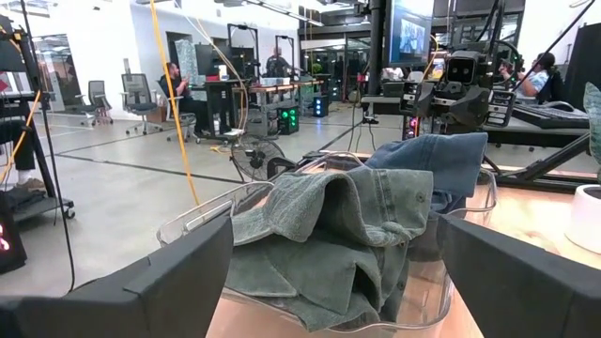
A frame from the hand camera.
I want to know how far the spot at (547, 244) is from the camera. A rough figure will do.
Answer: approximately 451 mm
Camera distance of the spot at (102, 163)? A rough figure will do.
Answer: approximately 3789 mm
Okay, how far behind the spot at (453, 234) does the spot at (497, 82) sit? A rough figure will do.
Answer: approximately 409 mm
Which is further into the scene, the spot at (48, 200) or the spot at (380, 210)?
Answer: the spot at (48, 200)
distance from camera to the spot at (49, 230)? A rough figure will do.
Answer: approximately 2264 mm
